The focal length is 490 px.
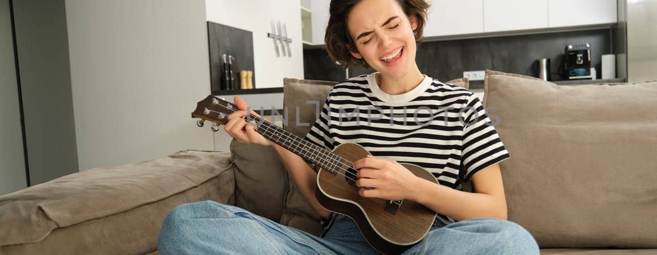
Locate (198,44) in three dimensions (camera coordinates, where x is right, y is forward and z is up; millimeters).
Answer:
(-731, 2855, 474)

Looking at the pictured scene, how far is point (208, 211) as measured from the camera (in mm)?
981

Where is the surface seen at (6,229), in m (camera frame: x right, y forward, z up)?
(-0.61, 1.00, -0.19)

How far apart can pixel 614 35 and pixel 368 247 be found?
3.97 m

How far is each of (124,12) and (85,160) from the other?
3.05 ft

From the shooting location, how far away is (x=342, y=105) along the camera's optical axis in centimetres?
134

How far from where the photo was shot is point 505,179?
3.97ft

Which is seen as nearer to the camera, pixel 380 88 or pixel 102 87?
pixel 380 88

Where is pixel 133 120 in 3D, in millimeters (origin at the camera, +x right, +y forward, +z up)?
(-1134, 2995, 41)

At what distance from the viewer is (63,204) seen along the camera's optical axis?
1091 mm

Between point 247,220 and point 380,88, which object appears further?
point 380,88

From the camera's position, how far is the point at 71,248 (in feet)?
3.58

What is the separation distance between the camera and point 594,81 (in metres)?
3.52

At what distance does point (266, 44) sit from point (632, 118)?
2834 millimetres

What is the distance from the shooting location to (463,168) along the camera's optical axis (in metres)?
1.19

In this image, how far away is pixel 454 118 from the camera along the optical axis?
1.19 metres

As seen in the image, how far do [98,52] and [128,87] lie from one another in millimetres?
284

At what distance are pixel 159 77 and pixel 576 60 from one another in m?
3.40

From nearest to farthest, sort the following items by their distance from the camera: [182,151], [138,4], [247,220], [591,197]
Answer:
[247,220] < [591,197] < [182,151] < [138,4]

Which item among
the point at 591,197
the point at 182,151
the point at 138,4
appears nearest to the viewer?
the point at 591,197

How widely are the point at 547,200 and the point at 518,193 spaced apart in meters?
0.07

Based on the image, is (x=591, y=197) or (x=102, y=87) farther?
(x=102, y=87)

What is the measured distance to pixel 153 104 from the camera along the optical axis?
2954mm
